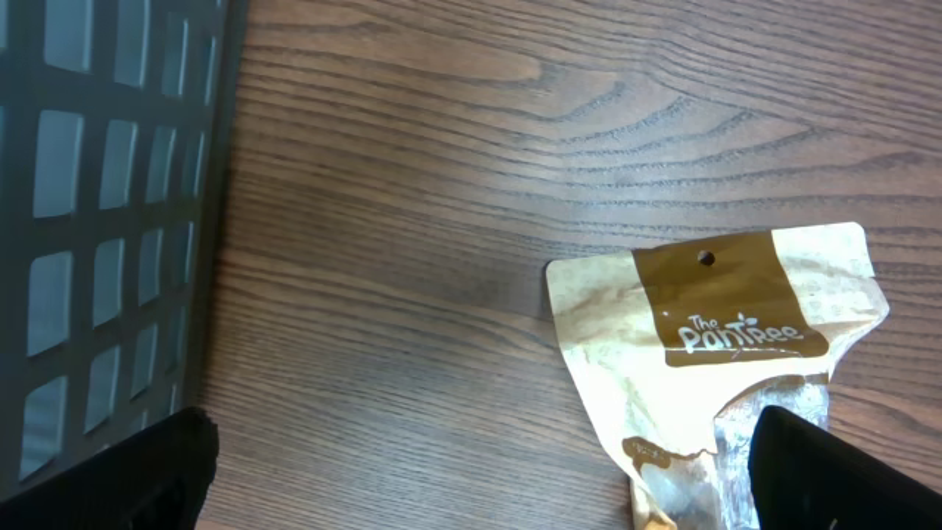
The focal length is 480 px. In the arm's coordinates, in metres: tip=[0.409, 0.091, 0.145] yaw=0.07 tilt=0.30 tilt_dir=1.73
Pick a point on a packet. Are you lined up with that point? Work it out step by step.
Packet: pixel (711, 324)
Going straight down, the gripper lands at: (479, 287)
Error right in the image ≈ 0.106 m
Error up in the image ≈ -0.009 m
Image right, in the arm's axes = (cos(yaw), sin(yaw)) = (cos(0.07), sin(0.07)) = (0.998, 0.070)
Image up, in the arm's axes = (-sin(yaw), cos(yaw)) = (-0.070, 0.998)
Move = error right · image right + error up · image up = 0.106 · (0.998, 0.070) + (-0.009) · (-0.070, 0.998) = (0.106, -0.002) m
New position = tip + move = (0.409, 0.091) + (0.106, -0.002) = (0.515, 0.089) m
Length of the move = √(0.106² + (-0.002)²) = 0.106 m
Lined up (within 0.02 m)? 0.106 ≥ 0.02, so no
